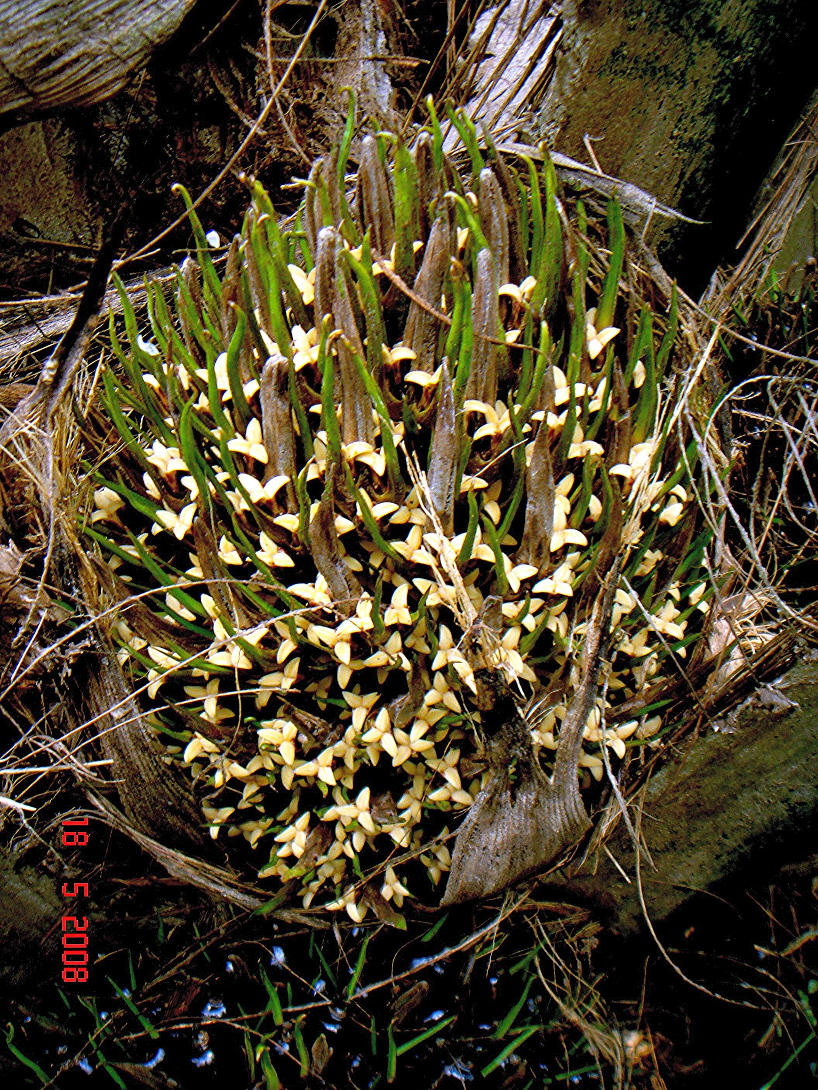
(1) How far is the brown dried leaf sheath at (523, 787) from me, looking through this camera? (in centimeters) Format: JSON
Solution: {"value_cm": 29.9}
